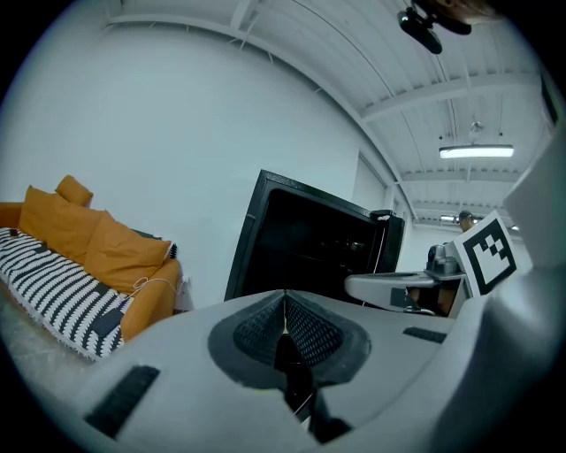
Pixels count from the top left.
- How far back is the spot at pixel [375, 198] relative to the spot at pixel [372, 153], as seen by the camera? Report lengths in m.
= 0.37
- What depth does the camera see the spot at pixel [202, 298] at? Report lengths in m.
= 0.88
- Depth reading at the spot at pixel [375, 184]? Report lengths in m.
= 2.17
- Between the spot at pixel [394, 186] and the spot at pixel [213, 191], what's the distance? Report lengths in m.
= 3.28
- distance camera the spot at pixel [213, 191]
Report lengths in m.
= 0.86
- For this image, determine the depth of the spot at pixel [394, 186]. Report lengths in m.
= 2.32
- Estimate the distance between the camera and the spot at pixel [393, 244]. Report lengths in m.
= 0.29
